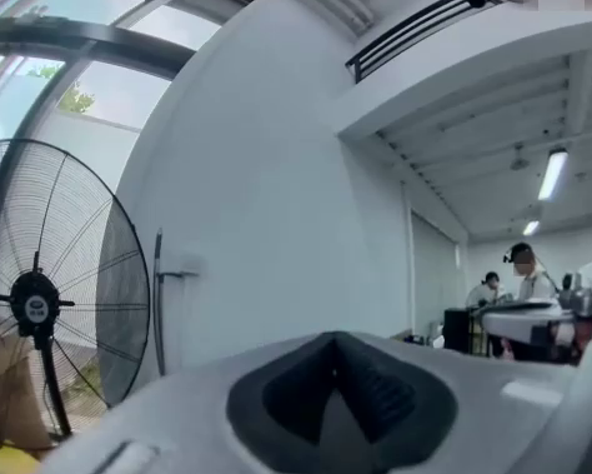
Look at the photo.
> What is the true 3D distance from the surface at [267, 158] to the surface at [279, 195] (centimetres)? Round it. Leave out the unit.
23
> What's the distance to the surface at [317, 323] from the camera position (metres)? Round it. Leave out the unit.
1.06
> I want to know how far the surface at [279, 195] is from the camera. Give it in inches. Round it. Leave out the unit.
41
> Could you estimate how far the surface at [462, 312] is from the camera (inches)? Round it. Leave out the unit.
81
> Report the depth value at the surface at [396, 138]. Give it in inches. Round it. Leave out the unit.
63
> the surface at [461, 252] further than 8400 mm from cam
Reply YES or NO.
NO
